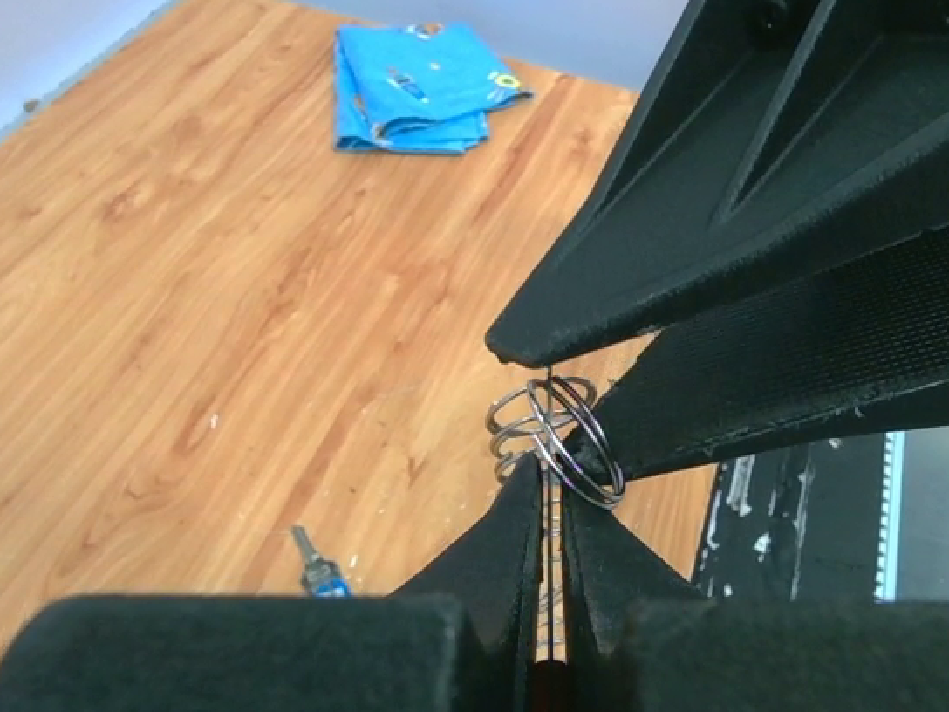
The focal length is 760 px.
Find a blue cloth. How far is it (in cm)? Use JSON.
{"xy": [421, 79], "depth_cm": 76.8}
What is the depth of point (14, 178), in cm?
66.7
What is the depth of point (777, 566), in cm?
50.6
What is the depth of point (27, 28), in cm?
71.3
